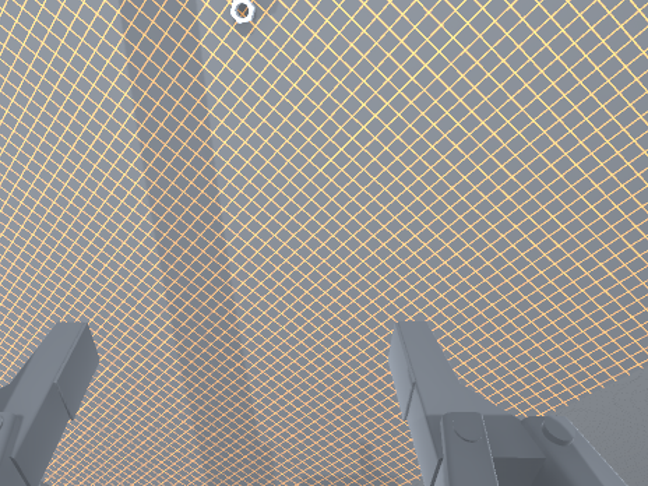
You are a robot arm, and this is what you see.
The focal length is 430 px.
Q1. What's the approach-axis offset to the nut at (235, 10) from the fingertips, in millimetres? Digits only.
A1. 213

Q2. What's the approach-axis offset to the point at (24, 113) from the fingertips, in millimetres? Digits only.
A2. 234

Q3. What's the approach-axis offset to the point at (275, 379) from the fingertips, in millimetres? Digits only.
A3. 183

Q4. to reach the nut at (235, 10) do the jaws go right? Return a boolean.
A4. false

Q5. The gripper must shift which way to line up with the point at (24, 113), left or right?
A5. left

